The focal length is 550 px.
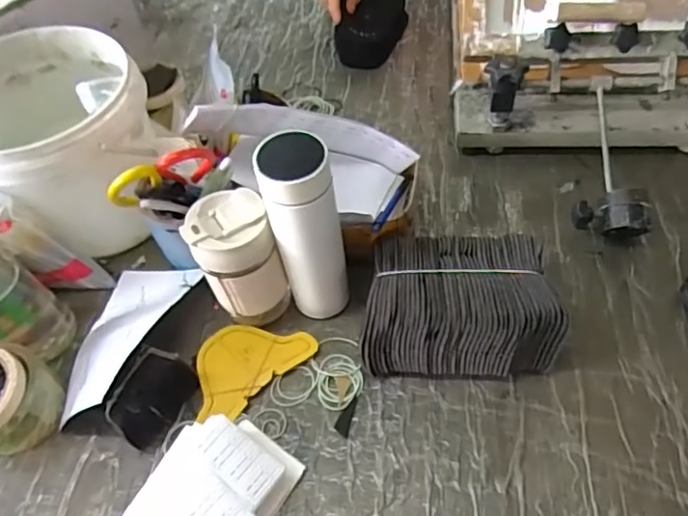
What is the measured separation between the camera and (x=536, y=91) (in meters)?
0.74

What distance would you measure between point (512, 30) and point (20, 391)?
0.70 m

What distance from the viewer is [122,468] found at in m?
0.56

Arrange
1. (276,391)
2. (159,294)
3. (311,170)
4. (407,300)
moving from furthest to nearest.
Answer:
(159,294), (276,391), (407,300), (311,170)

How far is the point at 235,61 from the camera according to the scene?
0.91 metres

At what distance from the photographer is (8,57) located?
0.67 m

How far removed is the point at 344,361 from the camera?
1.965 feet

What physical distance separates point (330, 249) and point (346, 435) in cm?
18.8

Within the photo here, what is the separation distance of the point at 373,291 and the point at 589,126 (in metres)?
0.38

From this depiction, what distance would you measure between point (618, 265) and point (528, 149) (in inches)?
8.26

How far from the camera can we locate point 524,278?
53.1 cm

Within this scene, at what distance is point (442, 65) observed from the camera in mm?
858

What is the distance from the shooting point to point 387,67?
868 millimetres

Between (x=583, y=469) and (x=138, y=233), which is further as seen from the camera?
(x=138, y=233)

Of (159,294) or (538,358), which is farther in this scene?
(159,294)

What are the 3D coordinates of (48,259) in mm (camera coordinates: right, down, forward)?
(-322, 2, 631)

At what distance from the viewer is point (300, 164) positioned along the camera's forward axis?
46.6 cm

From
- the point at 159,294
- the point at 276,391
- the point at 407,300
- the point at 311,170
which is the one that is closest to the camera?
the point at 311,170

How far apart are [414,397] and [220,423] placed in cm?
19.4

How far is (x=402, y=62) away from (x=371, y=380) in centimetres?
53.1

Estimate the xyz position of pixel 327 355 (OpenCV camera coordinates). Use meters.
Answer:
(-0.017, 0.106, 0.607)

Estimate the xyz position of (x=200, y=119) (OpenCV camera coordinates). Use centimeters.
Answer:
(-13.9, -13.6, 55.0)

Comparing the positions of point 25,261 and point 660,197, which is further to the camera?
point 660,197
